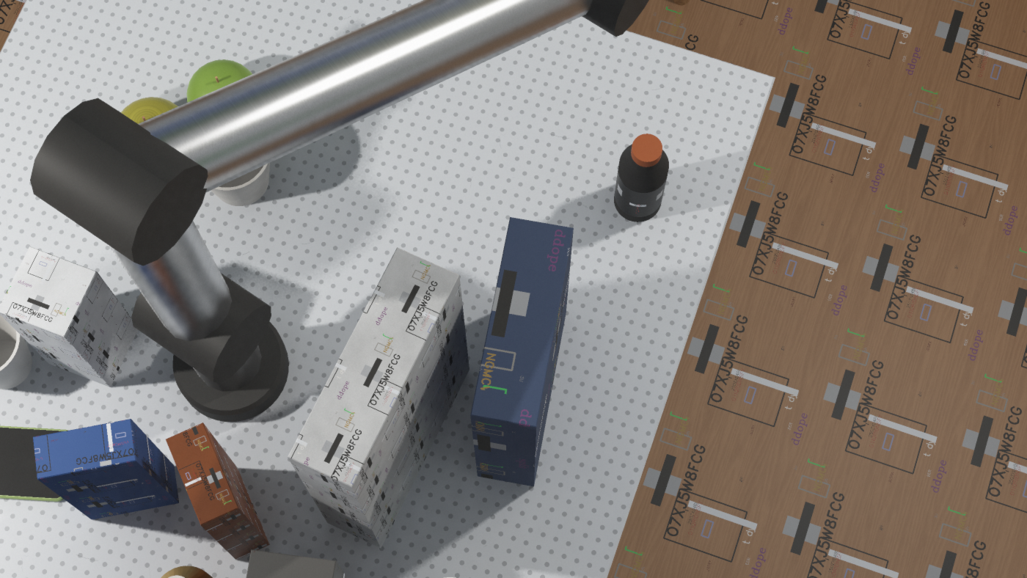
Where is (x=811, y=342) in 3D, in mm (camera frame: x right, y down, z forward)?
(446, 81, 2481)

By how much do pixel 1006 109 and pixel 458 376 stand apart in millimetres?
1316

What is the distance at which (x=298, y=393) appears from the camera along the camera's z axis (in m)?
1.686

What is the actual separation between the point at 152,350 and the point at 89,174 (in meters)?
0.553

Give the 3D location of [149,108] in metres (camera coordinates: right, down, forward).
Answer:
(-0.375, -0.185, 1.706)

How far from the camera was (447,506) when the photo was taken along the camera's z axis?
1.649 meters

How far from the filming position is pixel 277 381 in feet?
5.434

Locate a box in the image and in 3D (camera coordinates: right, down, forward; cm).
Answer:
(385, 399), at (-10.6, 9.1, 137.4)

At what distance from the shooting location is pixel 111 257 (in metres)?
1.733

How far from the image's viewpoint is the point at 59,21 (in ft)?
5.970

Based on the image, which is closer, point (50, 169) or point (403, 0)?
point (50, 169)

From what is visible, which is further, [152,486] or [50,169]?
[152,486]

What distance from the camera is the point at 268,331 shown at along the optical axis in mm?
1671

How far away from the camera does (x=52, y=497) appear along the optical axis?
64.76 inches

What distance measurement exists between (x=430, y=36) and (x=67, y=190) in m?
0.317

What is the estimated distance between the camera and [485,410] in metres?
1.419

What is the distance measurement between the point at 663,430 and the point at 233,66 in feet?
3.212
